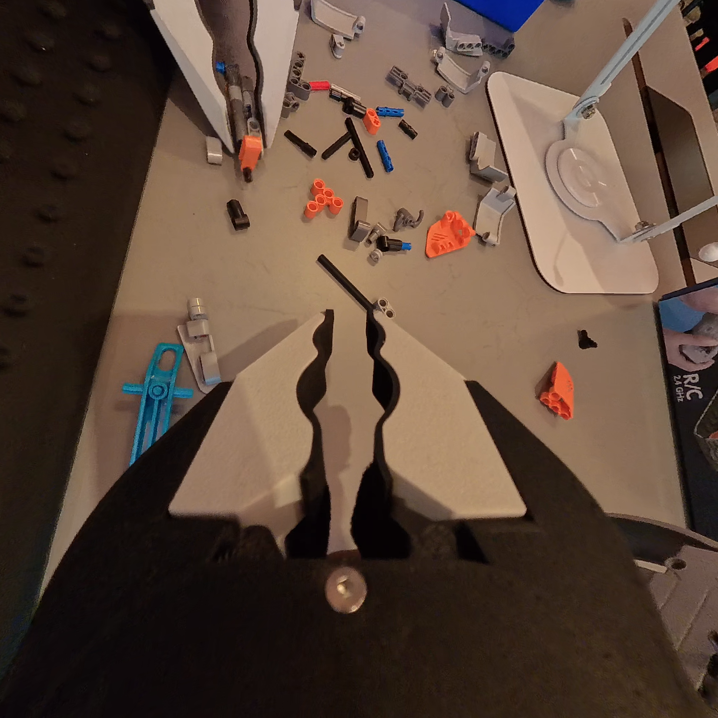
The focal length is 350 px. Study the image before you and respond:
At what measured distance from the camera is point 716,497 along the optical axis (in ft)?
0.911

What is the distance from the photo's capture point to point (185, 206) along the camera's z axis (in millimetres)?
189

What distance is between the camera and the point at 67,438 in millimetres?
140

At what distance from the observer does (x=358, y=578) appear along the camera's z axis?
53 millimetres

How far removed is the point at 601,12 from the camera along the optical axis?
0.457 metres

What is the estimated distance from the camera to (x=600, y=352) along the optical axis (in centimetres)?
29.9

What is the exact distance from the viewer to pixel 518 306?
27.4 centimetres

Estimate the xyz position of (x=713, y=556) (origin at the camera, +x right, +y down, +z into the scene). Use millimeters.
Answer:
(137, 76, 142)

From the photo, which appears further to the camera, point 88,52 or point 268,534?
point 88,52

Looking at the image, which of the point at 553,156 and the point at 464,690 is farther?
the point at 553,156

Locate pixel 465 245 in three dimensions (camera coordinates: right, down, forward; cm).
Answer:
(7.9, -8.6, 26.1)

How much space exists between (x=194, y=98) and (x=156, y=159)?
0.052 meters

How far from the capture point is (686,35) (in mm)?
562

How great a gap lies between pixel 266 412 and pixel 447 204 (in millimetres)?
245

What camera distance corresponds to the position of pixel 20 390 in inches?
5.09

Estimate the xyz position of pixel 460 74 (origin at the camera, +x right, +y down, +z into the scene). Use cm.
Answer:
(9.1, -25.6, 30.8)

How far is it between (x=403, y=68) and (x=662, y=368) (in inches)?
13.73

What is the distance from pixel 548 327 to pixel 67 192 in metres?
0.313

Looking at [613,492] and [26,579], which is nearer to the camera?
[26,579]

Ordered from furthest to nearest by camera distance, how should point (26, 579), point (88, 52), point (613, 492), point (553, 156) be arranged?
point (553, 156), point (613, 492), point (88, 52), point (26, 579)

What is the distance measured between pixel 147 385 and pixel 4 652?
0.097m

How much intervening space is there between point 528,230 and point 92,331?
311 millimetres

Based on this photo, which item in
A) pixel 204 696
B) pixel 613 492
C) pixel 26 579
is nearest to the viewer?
pixel 204 696
